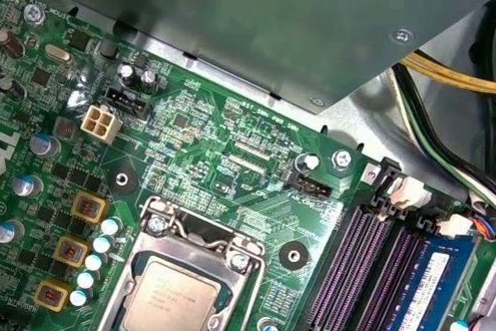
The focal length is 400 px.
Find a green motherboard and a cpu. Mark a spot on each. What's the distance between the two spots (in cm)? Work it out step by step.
Green motherboard: at (221, 127), depth ≈ 15.9 cm
Cpu: at (173, 296), depth ≈ 15.4 cm
Gap in the image plane ≈ 6.9 cm
Depth gap = 15.9 − 15.4 = 0.5 cm
Distance = √(gap in the image plane² + depth gap²) = √(6.9² + 0.5²) = 6.9 cm
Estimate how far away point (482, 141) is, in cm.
17.6
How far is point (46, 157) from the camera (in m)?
0.155
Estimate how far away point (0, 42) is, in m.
0.142
